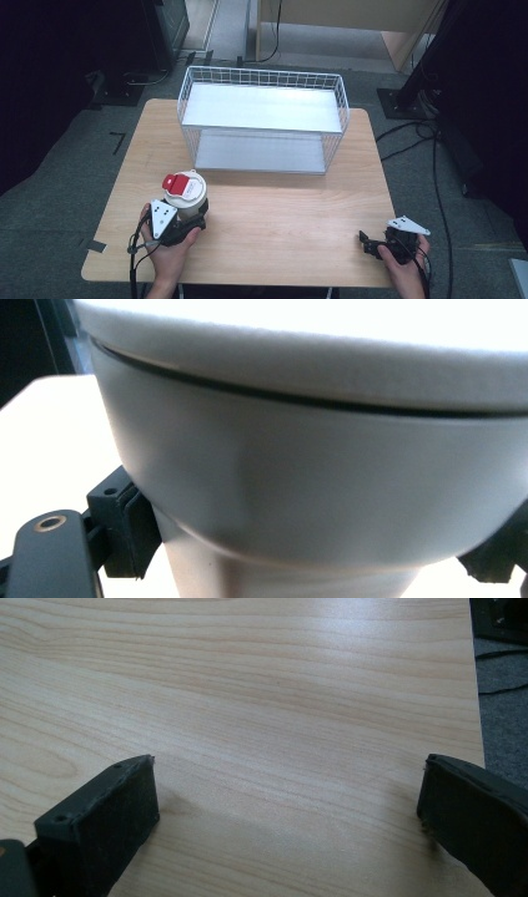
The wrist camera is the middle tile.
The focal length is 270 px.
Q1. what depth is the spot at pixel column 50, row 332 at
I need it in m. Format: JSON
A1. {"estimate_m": 1.061}

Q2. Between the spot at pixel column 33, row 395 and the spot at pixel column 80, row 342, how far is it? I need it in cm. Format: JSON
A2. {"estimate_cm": 115.4}

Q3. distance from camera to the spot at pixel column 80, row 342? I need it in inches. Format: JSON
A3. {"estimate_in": 50.8}

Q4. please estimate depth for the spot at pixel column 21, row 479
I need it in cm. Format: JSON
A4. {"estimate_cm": 24.0}

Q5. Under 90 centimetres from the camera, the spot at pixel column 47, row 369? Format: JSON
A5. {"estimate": false}

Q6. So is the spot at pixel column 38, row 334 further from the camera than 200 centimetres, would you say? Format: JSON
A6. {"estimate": false}

